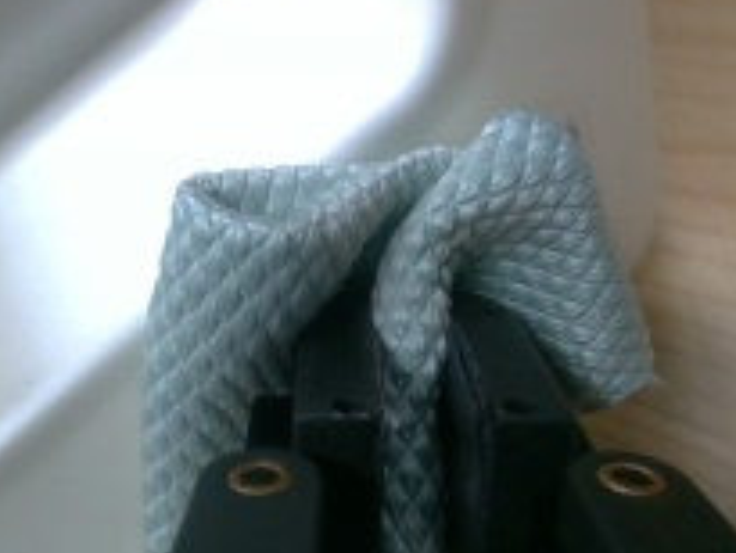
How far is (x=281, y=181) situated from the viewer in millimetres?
95

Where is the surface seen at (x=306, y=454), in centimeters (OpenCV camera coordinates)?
(-0.6, 1.7, 7.5)

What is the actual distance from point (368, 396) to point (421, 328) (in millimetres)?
16

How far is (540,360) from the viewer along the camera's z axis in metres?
0.09

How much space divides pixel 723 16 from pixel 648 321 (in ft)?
0.29

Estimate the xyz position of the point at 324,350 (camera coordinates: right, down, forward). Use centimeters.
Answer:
(-0.5, 0.8, 8.7)

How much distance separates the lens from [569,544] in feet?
0.23

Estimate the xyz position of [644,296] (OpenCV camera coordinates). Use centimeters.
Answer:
(5.6, 0.4, 16.4)

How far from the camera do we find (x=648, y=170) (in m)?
0.18

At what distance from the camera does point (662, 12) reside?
8.17 inches

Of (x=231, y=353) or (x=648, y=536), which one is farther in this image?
(x=231, y=353)

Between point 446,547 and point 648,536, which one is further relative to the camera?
point 446,547

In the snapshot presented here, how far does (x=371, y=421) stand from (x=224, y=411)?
0.02 meters

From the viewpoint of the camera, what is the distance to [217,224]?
86mm

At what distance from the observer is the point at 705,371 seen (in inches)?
5.90

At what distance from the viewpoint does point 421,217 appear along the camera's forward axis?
9.2cm

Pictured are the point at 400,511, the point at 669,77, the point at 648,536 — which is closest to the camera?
the point at 648,536

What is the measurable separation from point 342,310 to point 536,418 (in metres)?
0.03

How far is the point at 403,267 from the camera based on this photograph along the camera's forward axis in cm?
9.2

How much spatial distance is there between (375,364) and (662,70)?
144 millimetres

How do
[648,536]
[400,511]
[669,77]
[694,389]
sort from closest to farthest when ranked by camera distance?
[648,536]
[400,511]
[694,389]
[669,77]

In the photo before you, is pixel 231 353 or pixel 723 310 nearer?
pixel 231 353

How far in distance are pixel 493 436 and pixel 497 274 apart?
0.097 feet
